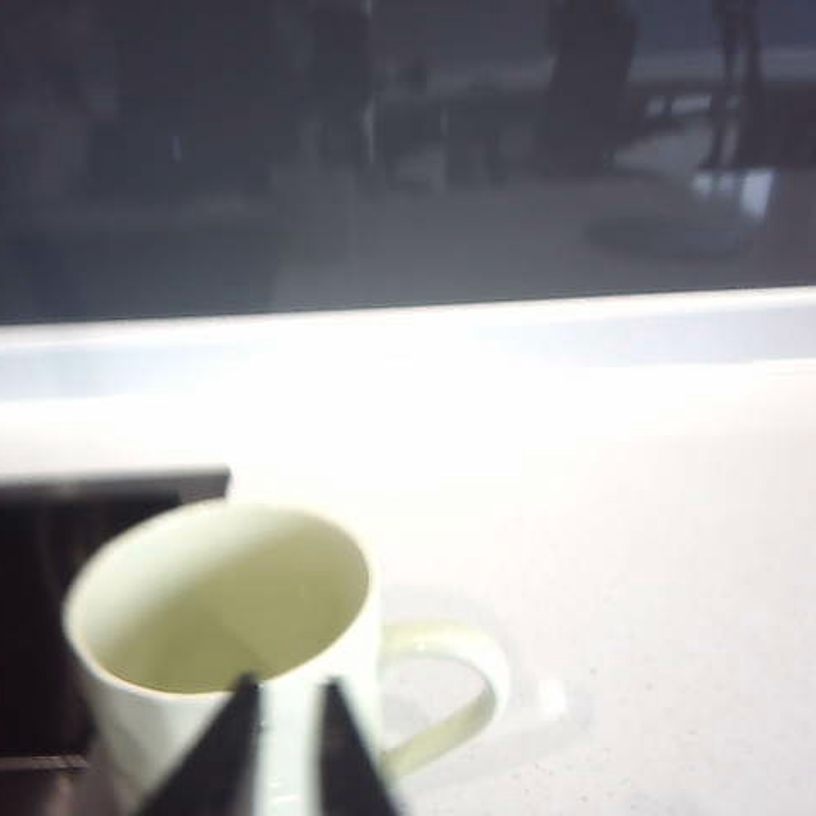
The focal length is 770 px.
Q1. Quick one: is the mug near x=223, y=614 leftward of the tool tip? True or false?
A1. True

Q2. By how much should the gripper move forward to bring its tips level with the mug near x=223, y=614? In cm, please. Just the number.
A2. 12

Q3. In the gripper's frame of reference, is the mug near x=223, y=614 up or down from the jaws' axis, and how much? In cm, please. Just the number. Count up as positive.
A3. -11

